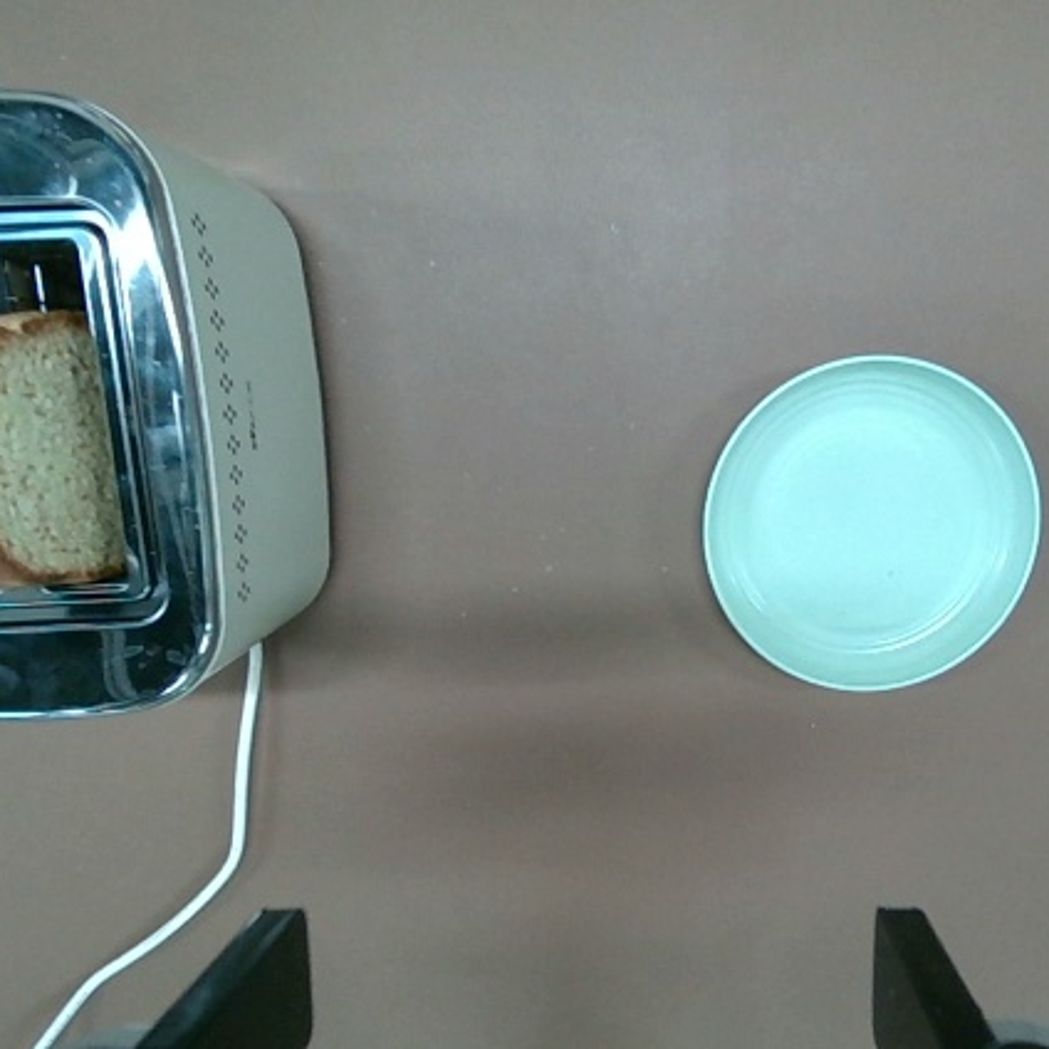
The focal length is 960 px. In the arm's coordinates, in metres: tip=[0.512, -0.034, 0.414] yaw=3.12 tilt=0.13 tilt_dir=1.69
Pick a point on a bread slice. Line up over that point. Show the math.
Bread slice: at (8, 419)
Spot straight below the gripper: (625, 516)
Error right in the image ~ -0.227 m
Error up in the image ~ 0.076 m
Image right, in the arm's axes = (cos(yaw), sin(yaw)) = (cos(3.12), sin(3.12)) = (-1.000, 0.022)
Image up, in the arm's axes = (-sin(yaw), cos(yaw)) = (-0.022, -1.000)
Move = error right * image right + error up * image up = -0.227 * (-1.000, 0.022) + 0.076 * (-0.022, -1.000) = (0.225, -0.081) m
Goal = tip + move = (0.512, -0.034) + (0.225, -0.081) = (0.737, -0.115) m
Distance to move = sqrt(0.225**2 + (-0.081)**2) = 0.239 m
Lined up before moving (within 0.02 m)? 0.239 >= 0.02, so no
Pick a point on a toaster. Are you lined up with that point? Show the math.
Toaster: at (1, 201)
Spot straight below the gripper: (625, 516)
Error right in the image ~ -0.232 m
Error up in the image ~ 0.157 m
Image right, in the arm's axes = (cos(yaw), sin(yaw)) = (cos(3.12), sin(3.12)) = (-1.000, 0.022)
Image up, in the arm's axes = (-sin(yaw), cos(yaw)) = (-0.022, -1.000)
Move = error right * image right + error up * image up = -0.232 * (-1.000, 0.022) + 0.157 * (-0.022, -1.000) = (0.229, -0.162) m
Goal = tip + move = (0.512, -0.034) + (0.229, -0.162) = (0.741, -0.196) m
Distance to move = sqrt(0.229**2 + (-0.162)**2) = 0.281 m
Lined up (within 0.02 m)? 0.281 >= 0.02, so no
